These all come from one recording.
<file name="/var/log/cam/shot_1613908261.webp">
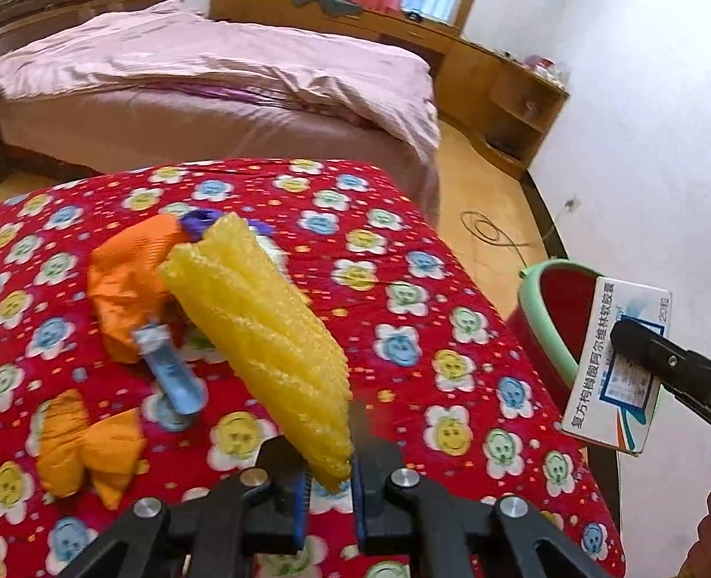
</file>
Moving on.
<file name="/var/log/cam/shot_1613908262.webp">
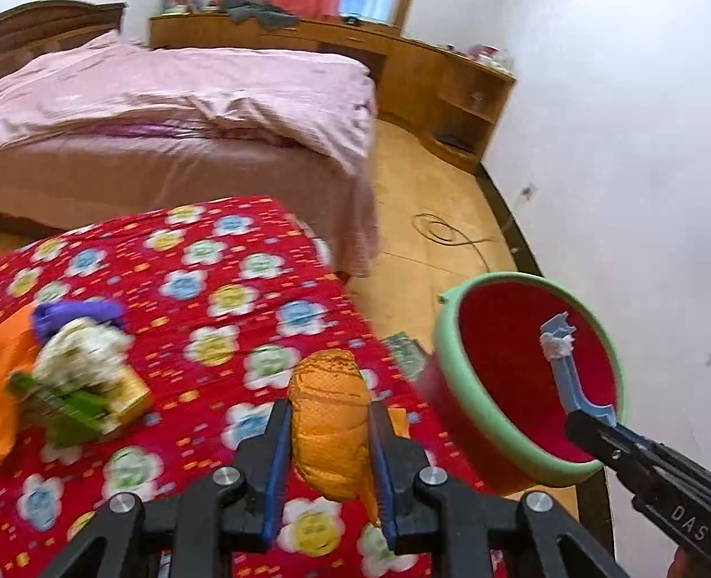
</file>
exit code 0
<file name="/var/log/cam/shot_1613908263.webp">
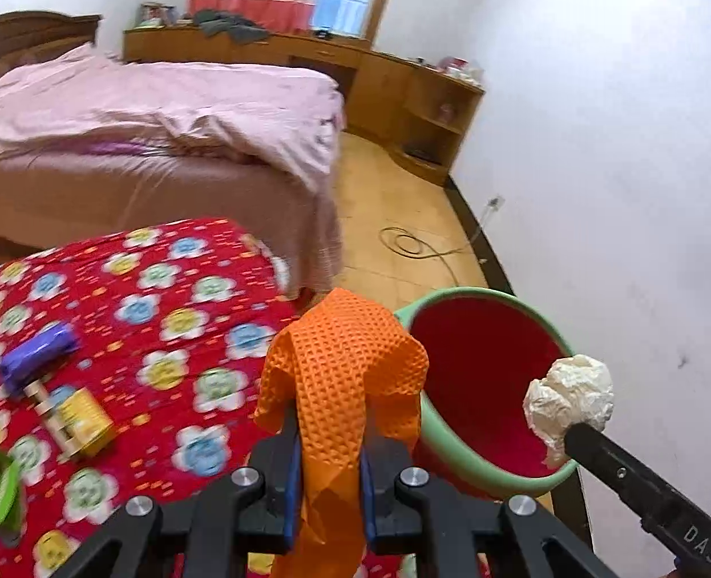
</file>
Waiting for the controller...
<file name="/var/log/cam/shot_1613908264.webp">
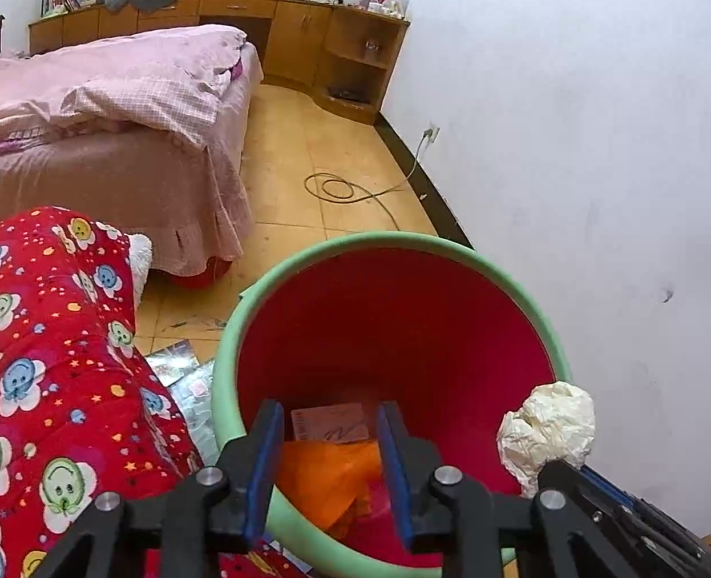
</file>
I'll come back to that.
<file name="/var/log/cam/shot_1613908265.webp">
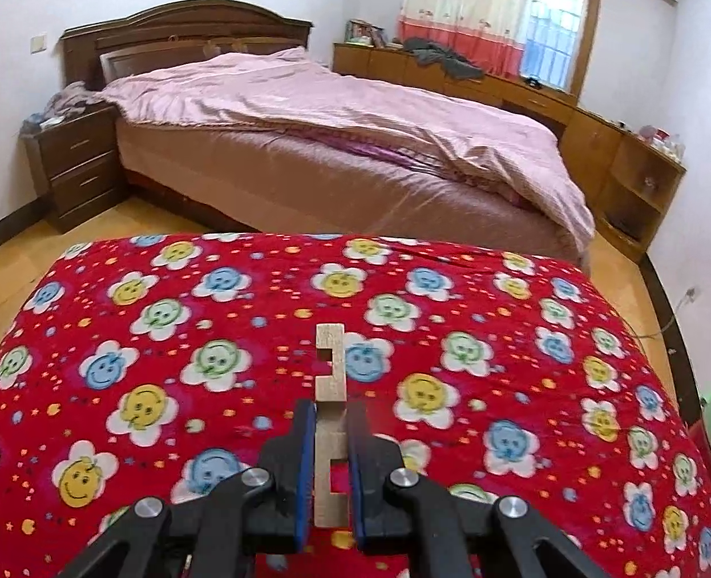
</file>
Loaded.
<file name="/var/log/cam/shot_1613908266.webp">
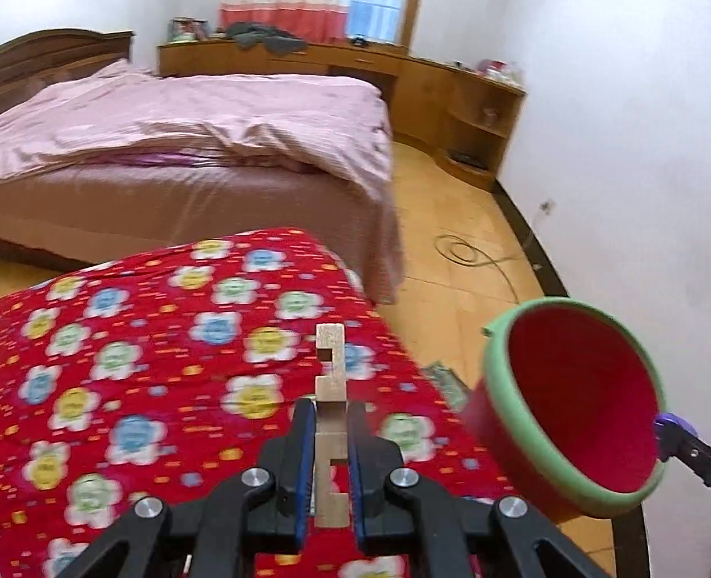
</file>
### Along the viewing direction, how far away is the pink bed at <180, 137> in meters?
0.783 meters

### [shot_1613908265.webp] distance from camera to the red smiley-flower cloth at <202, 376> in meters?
0.183 meters

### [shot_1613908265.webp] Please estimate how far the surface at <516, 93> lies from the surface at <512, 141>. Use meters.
1.931 meters

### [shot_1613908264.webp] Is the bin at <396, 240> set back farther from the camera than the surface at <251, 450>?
Yes

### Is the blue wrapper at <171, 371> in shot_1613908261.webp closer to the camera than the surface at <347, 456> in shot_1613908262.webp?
No

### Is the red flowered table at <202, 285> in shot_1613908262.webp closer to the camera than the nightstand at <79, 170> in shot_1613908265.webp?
Yes

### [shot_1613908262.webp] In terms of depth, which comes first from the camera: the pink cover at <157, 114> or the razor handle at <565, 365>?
The razor handle

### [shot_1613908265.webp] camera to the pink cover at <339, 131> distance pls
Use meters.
0.914 meters

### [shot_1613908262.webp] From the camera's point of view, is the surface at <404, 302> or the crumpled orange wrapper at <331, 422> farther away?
The surface at <404, 302>

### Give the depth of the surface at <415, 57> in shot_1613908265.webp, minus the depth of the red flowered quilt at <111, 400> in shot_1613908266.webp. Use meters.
2.498 meters

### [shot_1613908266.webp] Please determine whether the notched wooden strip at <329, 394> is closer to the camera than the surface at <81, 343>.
Yes

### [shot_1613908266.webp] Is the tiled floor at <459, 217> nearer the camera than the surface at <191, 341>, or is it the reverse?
The surface at <191, 341>

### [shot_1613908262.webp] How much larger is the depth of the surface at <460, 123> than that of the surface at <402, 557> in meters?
2.295 meters

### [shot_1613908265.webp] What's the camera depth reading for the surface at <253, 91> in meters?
1.281 meters

